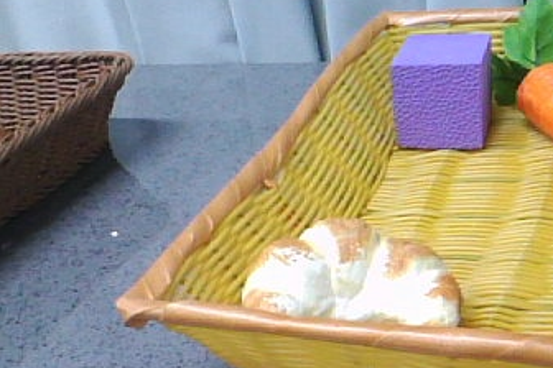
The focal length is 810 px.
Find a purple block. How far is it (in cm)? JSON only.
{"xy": [441, 71], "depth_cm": 51.6}
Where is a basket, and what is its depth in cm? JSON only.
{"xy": [543, 349], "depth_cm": 27.7}
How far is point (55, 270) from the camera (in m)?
0.501
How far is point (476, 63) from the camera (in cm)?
51.0
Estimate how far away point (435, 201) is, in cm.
50.3
